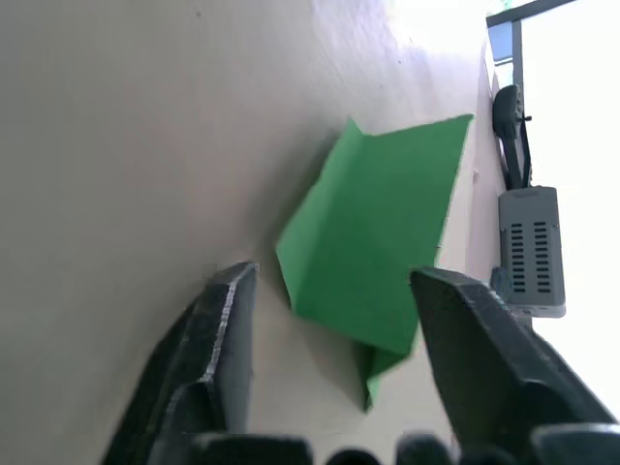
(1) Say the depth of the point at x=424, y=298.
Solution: About 0.094 meters
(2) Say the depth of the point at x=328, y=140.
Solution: About 0.155 meters
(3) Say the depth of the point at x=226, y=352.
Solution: About 0.067 meters
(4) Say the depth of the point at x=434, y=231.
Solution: About 0.138 meters
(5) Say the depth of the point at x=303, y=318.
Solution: About 0.125 meters
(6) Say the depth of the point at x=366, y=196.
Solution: About 0.150 meters
